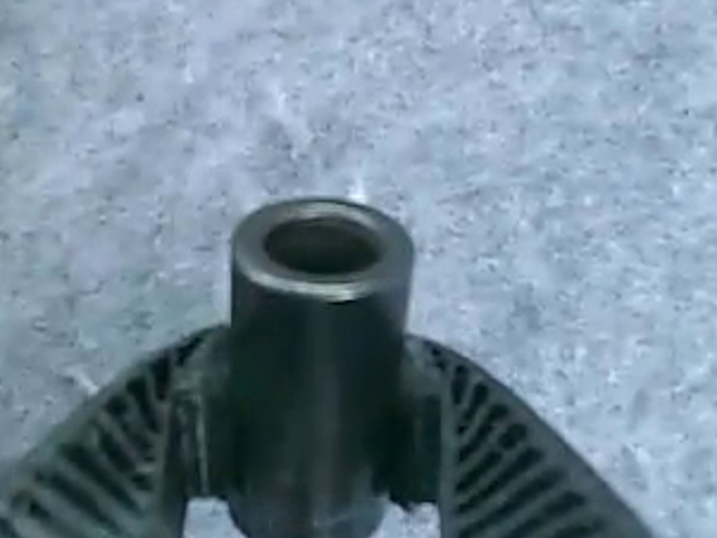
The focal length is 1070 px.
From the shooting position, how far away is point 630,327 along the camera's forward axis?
0.18 meters

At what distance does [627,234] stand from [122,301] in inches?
3.46

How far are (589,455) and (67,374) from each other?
3.54 inches

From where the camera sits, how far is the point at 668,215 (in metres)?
0.18

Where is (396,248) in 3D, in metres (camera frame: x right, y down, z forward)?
(0.004, -0.002, 0.112)

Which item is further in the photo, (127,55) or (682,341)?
(127,55)

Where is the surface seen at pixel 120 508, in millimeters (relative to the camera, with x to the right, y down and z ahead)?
(-21, 21, 98)

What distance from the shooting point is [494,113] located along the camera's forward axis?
0.603 feet

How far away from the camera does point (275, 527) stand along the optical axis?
11.9 centimetres

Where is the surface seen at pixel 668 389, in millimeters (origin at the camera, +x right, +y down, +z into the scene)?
(49, 19, 174)

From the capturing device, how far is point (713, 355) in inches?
6.82

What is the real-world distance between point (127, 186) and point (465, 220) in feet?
0.20

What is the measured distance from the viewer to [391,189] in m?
0.18

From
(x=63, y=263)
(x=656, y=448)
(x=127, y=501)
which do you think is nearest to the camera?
(x=127, y=501)

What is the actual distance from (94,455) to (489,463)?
37mm

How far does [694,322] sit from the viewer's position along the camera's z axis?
17.4 centimetres

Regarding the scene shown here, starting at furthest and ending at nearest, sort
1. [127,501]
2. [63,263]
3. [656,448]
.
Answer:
[63,263]
[656,448]
[127,501]

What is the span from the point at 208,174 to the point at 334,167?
0.02 meters

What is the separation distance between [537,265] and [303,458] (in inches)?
3.05

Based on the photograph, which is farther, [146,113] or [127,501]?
[146,113]

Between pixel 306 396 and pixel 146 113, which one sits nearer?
pixel 306 396

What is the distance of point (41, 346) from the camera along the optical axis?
0.19 metres

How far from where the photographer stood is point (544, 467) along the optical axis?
102 millimetres
